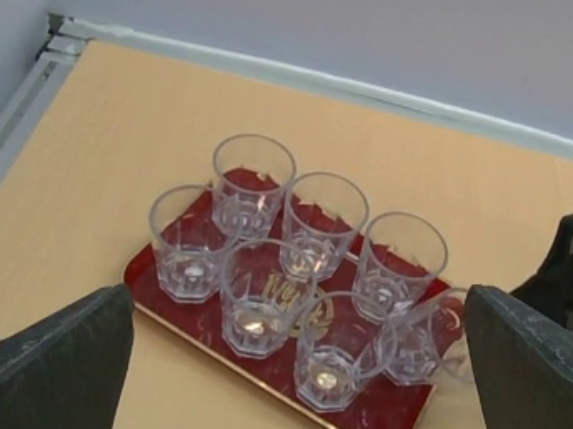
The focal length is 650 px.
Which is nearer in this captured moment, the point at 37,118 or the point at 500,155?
the point at 37,118

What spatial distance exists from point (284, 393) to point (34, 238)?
0.736 feet

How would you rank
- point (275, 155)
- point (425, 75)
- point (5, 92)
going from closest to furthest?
point (275, 155), point (5, 92), point (425, 75)

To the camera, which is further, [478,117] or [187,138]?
[478,117]

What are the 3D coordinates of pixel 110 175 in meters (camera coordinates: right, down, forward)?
(-0.148, -0.033, 0.560)

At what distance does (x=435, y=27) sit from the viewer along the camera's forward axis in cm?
65.2

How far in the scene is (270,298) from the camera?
1.650 feet

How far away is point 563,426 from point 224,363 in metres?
0.380

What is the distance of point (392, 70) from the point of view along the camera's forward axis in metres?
0.699

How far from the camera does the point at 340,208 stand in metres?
0.569

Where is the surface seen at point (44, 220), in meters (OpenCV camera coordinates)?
(-0.188, 0.005, 0.519)

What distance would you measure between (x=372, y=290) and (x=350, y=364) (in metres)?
0.069

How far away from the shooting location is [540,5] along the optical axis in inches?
24.19

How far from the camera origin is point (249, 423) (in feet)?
1.435

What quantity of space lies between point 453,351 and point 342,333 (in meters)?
0.087

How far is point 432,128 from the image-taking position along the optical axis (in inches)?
26.79

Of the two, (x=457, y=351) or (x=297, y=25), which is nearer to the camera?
(x=457, y=351)

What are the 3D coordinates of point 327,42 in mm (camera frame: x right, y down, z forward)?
(44, -181, 686)

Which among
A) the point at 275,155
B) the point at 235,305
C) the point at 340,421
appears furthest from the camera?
the point at 275,155

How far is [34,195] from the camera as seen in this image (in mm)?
533

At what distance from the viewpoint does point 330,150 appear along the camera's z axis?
63.1cm

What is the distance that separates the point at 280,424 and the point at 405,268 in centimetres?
17.2

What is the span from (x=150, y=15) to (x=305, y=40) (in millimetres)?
165
